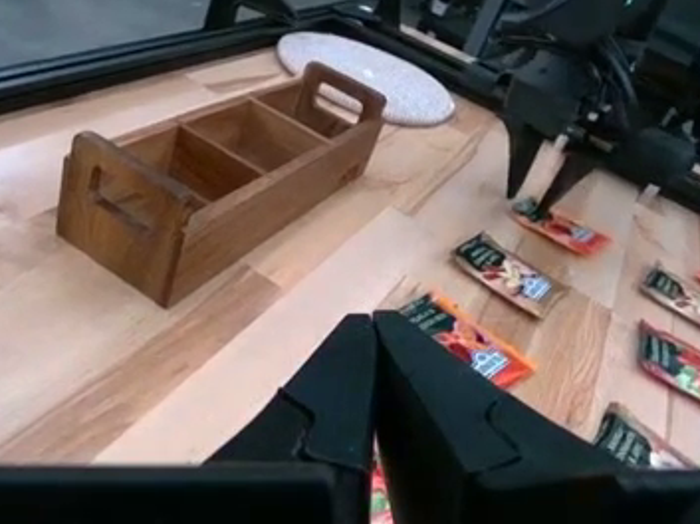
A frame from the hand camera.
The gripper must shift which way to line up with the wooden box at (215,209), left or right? left
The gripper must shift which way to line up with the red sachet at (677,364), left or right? right
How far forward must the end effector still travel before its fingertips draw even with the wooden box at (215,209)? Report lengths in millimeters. 206
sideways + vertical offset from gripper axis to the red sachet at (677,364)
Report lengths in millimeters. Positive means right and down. [227, 170]
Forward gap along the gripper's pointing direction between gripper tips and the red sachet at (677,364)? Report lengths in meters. 0.272
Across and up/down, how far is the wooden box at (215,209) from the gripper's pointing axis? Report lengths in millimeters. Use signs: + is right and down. [-61, 42]
